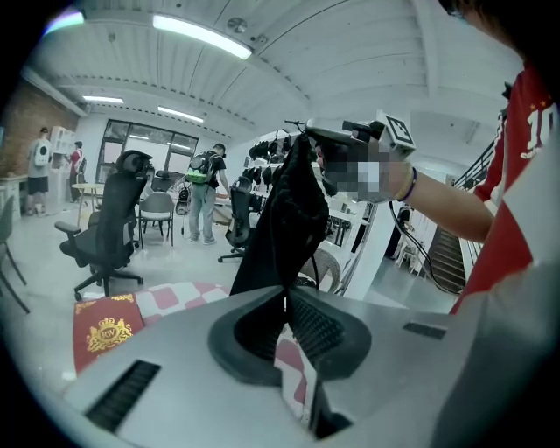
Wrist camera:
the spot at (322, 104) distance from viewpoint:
1.7 metres
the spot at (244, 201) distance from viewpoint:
1.4 metres
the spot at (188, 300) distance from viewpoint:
0.3 metres
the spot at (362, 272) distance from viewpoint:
1.3 metres
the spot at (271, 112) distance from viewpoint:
2.5 metres
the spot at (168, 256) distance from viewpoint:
1.4 metres
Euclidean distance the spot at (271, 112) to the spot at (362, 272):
3.5 metres
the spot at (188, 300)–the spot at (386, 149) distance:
0.6 metres
